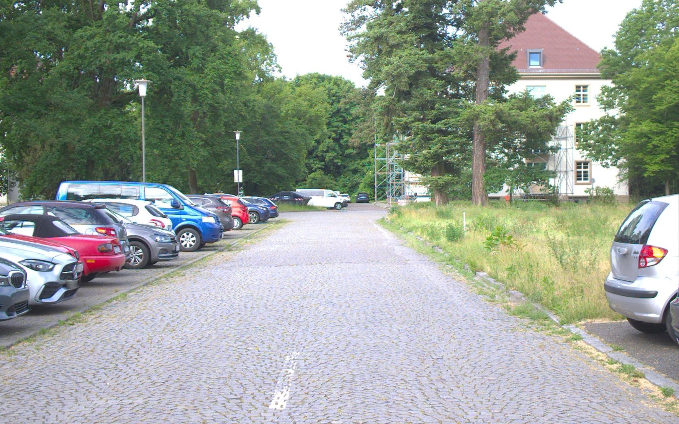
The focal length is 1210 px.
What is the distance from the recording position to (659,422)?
330 inches

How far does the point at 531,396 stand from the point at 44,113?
64.8 meters

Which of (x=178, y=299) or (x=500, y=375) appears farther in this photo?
(x=178, y=299)

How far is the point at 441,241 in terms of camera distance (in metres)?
35.8

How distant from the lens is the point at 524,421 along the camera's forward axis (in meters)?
8.12

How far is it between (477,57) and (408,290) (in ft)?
177

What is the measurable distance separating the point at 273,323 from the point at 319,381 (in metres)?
4.22

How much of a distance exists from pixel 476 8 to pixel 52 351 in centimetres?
6675

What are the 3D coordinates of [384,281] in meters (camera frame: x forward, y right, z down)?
(20.37, 0.80, 1.24)

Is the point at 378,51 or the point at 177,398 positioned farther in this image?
the point at 378,51

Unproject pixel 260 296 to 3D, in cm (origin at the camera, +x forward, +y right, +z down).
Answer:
(1784, -113, 129)

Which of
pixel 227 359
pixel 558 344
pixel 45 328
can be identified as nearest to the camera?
pixel 227 359

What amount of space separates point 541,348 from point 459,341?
84 centimetres

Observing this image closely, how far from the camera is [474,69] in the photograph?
3046 inches

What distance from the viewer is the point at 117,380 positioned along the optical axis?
33.1 ft

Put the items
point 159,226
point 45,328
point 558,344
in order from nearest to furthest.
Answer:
point 558,344 → point 45,328 → point 159,226

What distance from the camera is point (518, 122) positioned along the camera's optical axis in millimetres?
70332

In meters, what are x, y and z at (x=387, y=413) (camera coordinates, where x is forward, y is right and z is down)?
(8.36, 0.35, 1.41)

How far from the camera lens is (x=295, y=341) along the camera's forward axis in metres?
12.3

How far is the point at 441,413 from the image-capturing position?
27.5 ft

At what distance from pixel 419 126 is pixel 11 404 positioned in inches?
2659

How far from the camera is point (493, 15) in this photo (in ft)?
229

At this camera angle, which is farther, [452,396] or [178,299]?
[178,299]
